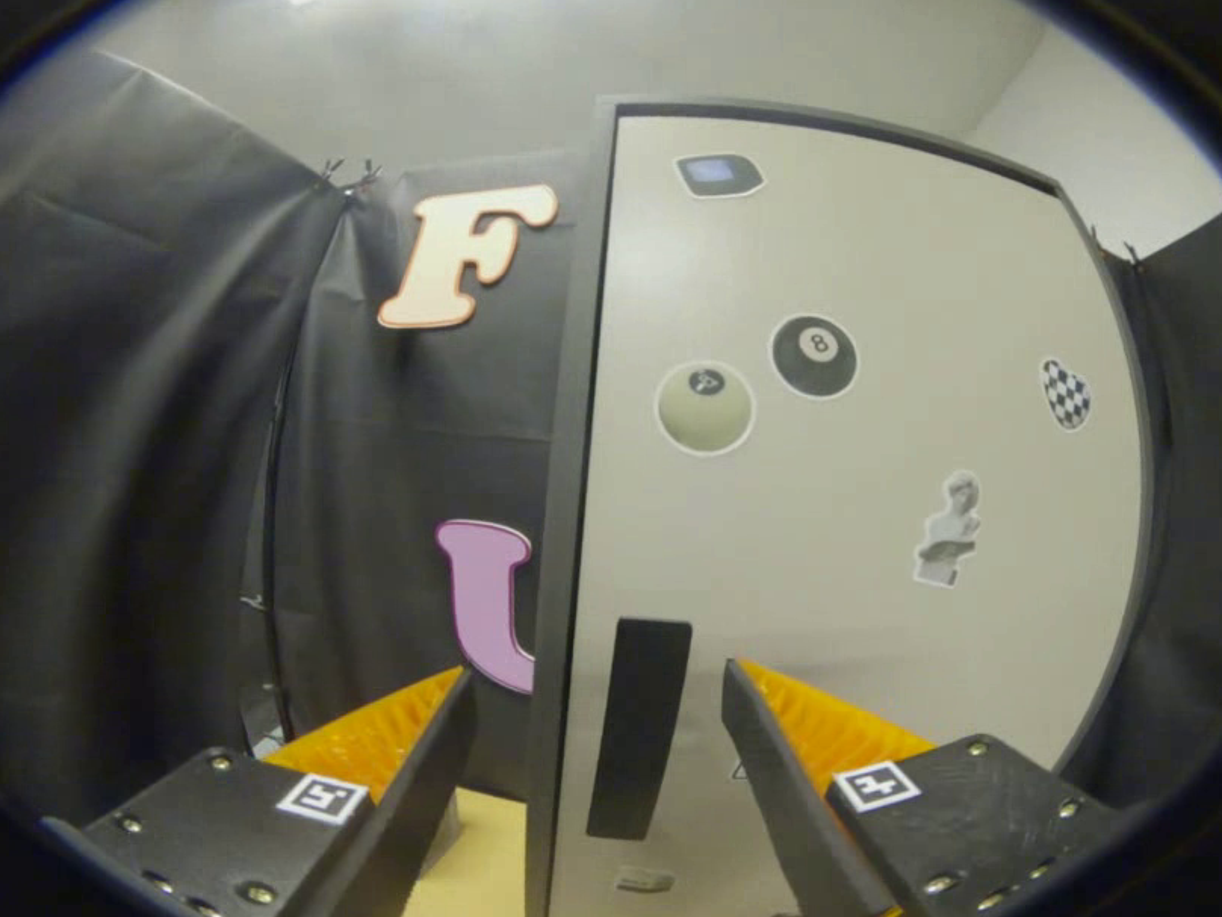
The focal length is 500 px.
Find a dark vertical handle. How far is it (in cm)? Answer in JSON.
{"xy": [638, 727], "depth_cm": 20.3}
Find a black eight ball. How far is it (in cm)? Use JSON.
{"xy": [814, 356], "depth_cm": 21.3}
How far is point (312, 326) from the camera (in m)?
0.67
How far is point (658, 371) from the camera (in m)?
0.22
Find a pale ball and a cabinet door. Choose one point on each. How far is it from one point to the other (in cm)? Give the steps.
Pale ball: pixel (705, 407), depth: about 21.7 cm
Cabinet door: pixel (861, 519), depth: about 20.3 cm
Gap in the image plane: about 9.2 cm
Depth gap = 21.7 - 20.3 = 1.4 cm
Total distance = sqrt(gap in the image plane^2 + depth gap^2) = sqrt(9.2^2 + 1.4^2) = 9.3 cm
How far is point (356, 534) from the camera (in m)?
0.66
